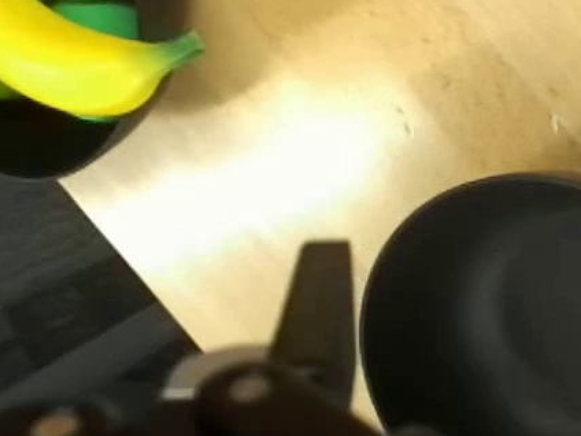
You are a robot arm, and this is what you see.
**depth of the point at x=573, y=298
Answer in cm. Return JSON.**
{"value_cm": 43.5}

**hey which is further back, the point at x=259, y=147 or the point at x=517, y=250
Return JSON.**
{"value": "point at x=259, y=147"}

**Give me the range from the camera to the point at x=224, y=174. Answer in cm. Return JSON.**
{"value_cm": 53.2}

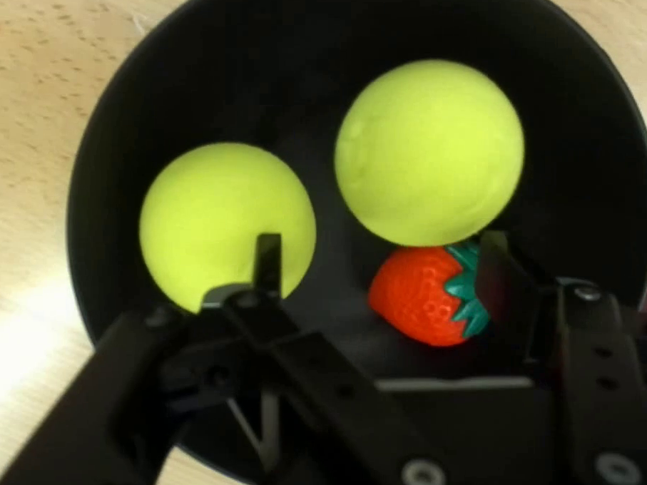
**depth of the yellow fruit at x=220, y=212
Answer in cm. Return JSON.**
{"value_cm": 15.4}

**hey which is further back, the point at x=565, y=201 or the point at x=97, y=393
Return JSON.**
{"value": "point at x=565, y=201"}

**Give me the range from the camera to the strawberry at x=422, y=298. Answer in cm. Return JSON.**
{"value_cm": 19.3}

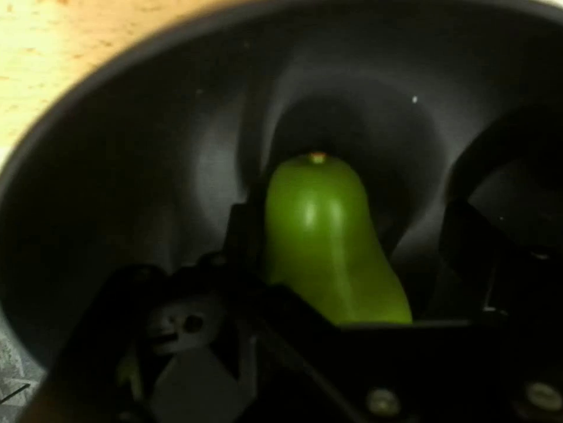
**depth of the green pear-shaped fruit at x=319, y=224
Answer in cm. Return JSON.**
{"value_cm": 13.4}

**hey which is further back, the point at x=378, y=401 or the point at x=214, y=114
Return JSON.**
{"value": "point at x=214, y=114"}

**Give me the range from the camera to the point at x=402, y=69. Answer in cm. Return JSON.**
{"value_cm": 12.5}

